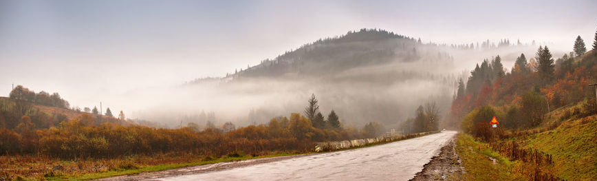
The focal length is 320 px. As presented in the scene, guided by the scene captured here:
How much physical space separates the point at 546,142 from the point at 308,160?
22105mm

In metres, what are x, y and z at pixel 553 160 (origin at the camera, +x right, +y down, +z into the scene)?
(16.42, 4.52, 20.36)

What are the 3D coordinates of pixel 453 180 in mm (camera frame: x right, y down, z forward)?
(8131, 4722, 16567)

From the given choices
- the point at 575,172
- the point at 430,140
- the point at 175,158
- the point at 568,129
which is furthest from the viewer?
the point at 430,140

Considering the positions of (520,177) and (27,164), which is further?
(27,164)

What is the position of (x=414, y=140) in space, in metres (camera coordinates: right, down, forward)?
(27.04, 11.54, 73.67)

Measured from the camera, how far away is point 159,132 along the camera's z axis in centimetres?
7624

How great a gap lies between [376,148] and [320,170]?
27.3 metres

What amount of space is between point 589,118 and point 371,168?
26716 millimetres

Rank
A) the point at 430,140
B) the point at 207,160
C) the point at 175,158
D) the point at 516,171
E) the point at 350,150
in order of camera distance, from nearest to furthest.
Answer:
the point at 516,171
the point at 207,160
the point at 350,150
the point at 175,158
the point at 430,140

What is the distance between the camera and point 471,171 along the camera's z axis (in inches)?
773

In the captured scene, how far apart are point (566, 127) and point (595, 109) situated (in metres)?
20.7

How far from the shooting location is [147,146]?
69184 millimetres

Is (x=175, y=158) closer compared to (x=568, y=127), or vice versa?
(x=568, y=127)

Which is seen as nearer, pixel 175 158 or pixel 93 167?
pixel 93 167

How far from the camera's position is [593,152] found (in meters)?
16.2

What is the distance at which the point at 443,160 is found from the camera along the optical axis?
1063 inches

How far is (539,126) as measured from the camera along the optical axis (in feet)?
210

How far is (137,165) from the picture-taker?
30049mm

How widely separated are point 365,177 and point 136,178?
572 inches

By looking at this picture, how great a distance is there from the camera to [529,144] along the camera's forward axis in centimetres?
3396

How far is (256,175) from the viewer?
19977mm

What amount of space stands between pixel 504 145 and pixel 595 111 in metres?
20.4
